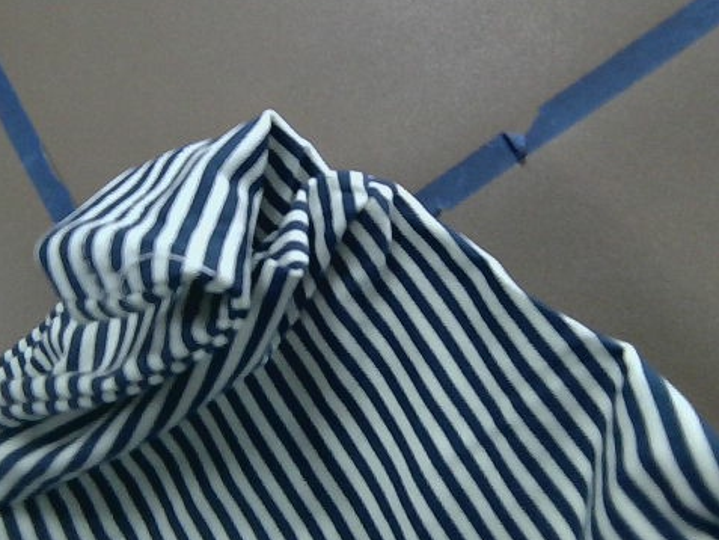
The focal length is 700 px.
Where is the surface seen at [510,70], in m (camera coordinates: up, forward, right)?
(0.058, 0.203, 0.043)

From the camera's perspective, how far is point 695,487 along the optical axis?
144 mm

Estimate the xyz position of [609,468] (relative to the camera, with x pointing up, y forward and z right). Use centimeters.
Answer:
(-4.4, 15.8, 5.6)

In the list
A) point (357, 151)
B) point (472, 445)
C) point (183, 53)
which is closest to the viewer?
point (472, 445)

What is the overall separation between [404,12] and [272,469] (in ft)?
0.46

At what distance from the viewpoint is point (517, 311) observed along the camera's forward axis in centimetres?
17.6

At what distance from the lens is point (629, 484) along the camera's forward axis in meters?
0.15

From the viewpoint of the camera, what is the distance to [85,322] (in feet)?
0.61

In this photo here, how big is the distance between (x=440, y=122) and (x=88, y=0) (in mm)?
135

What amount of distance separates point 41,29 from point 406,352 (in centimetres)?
17.6

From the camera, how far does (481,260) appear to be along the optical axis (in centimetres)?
17.9

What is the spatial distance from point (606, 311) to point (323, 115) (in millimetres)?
100

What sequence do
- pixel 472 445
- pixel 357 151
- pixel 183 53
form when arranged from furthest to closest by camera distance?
pixel 183 53, pixel 357 151, pixel 472 445

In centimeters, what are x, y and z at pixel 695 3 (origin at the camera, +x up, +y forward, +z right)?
(7.3, 19.4, 9.2)

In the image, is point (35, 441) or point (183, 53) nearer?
point (35, 441)

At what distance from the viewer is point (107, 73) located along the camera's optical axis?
23.6 centimetres

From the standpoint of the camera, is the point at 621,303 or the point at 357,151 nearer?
the point at 621,303

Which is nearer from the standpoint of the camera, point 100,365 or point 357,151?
point 100,365

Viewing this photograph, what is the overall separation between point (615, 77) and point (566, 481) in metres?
0.11

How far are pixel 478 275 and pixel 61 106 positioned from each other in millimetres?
157

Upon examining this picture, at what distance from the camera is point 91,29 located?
240 millimetres

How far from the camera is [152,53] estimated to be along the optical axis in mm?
233

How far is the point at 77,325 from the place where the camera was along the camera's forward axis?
0.19 metres
